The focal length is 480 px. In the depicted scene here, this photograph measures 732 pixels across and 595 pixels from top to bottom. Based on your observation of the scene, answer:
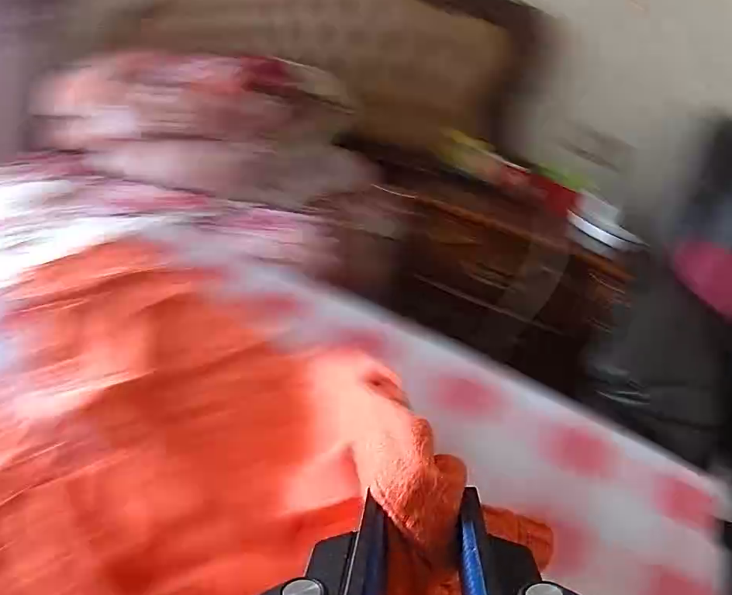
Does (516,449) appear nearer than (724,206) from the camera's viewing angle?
Yes

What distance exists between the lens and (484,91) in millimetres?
1271

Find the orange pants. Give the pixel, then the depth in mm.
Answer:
(414, 475), 110 mm

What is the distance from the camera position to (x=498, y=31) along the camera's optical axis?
3.865 feet

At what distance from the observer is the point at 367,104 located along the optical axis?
147.6 centimetres

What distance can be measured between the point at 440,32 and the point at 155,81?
80.1 centimetres

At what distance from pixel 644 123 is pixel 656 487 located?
1.23 meters

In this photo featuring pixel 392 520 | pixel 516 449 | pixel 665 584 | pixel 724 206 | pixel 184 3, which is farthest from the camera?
pixel 184 3

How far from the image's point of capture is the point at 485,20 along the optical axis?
1.18 m

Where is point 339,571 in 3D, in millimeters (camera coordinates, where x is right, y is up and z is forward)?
(-6, -53, 83)

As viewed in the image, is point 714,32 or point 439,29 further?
point 439,29

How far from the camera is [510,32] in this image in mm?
1162

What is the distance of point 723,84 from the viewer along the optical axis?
3.103ft

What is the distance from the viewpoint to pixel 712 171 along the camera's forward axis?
85.3 cm

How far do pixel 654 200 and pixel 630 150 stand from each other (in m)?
0.19

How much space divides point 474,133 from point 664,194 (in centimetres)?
57.1

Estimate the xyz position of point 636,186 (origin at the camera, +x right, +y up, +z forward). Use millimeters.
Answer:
(696, 323, 1105)

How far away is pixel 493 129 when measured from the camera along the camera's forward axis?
4.235ft
